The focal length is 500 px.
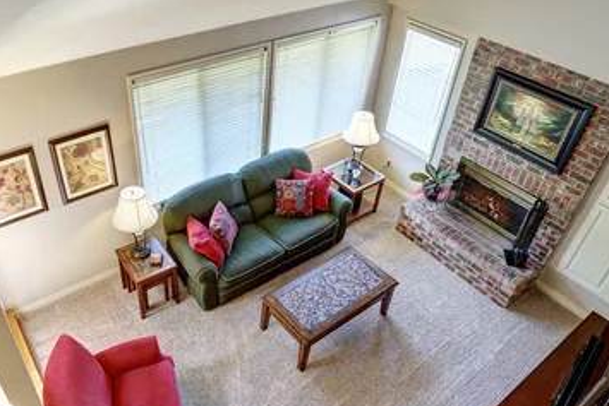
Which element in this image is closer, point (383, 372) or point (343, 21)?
point (383, 372)

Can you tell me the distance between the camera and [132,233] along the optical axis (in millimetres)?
4394

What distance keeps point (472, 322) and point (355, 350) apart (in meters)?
1.17

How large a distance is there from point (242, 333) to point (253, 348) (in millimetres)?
184

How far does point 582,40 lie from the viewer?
13.6 ft

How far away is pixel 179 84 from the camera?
428 centimetres

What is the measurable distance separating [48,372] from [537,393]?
3009mm

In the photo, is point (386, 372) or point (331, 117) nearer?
point (386, 372)

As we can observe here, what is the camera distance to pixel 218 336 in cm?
435

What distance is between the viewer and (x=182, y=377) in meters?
4.00

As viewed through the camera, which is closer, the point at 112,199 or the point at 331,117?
the point at 112,199

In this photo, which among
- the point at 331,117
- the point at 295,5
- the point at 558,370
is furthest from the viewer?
the point at 331,117

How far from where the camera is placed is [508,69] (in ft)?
15.8

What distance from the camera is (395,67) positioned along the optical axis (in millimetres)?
5844

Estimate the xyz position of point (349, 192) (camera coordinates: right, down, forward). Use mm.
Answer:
(461, -114, 5610)

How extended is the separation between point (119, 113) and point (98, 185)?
0.68 m

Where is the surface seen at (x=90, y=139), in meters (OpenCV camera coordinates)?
(-1.78, -0.52, 3.92)

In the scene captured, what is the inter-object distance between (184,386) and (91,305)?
48.0 inches

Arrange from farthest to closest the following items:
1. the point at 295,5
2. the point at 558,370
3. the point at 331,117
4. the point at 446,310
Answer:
the point at 331,117, the point at 446,310, the point at 295,5, the point at 558,370

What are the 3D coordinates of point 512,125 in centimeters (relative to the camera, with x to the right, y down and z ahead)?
(190, -72, 498)

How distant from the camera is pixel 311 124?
5.71 meters

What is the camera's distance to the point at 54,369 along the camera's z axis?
9.81ft

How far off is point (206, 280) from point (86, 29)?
7.87 feet
